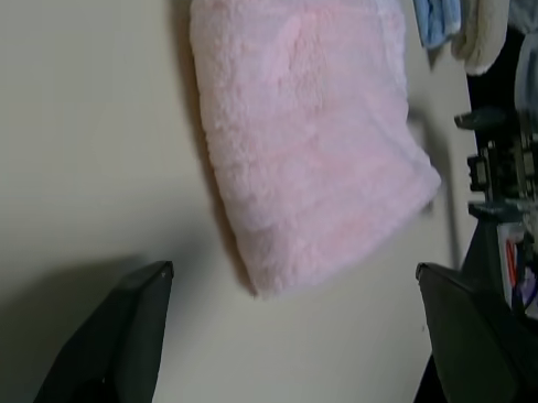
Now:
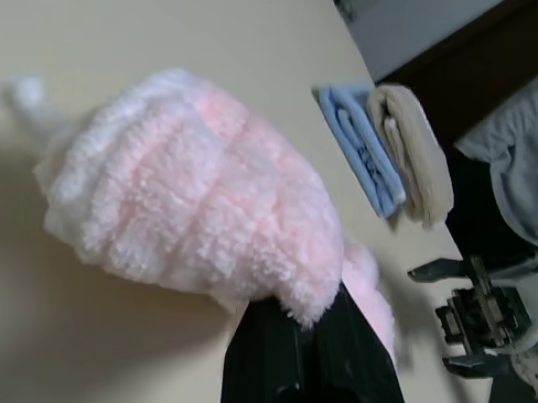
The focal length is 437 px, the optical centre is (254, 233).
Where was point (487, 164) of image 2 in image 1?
[522, 36]
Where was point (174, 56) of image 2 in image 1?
out of view
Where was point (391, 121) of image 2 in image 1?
out of view
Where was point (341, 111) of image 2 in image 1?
out of view
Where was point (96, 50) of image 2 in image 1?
out of view
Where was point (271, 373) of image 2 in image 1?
on the gripper
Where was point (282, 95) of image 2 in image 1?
out of view
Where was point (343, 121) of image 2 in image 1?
out of view
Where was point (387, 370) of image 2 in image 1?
on the gripper
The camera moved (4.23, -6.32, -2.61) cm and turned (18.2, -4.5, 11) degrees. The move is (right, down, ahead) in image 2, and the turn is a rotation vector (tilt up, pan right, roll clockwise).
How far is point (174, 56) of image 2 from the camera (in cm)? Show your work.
Match in image 1: out of view, so can't triangulate
Depth by eye: about 31.3 cm
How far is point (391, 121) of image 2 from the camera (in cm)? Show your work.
Match in image 1: out of view, so can't triangulate
Depth by eye: about 49.2 cm
